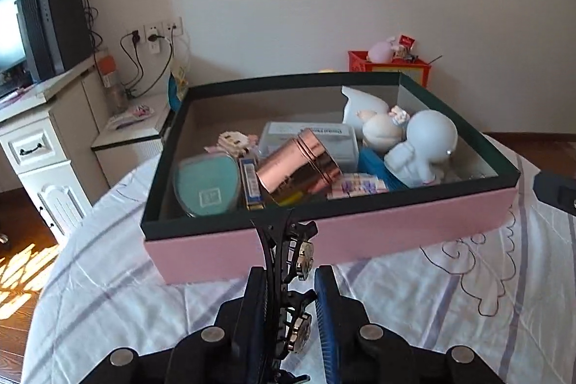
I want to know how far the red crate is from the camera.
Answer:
Approximately 114.9 cm.
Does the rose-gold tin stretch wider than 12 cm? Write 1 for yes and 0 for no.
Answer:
0
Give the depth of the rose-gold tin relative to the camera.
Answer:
Approximately 21.6 cm.
